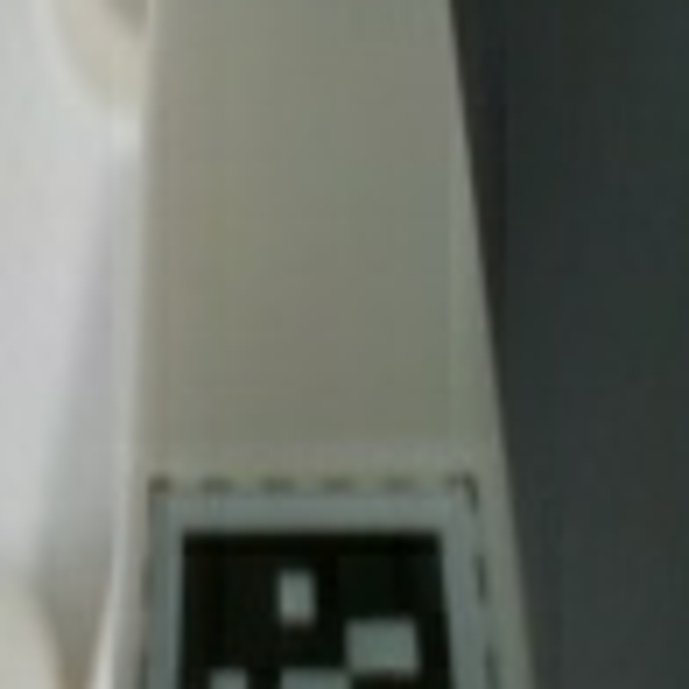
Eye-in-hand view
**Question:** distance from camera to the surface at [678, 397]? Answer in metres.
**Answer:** about 0.235 m

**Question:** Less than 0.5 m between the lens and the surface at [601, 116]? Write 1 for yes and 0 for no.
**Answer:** 1

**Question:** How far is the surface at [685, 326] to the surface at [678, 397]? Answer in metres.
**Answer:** about 0.009 m

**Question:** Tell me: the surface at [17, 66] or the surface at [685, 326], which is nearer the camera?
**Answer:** the surface at [17, 66]

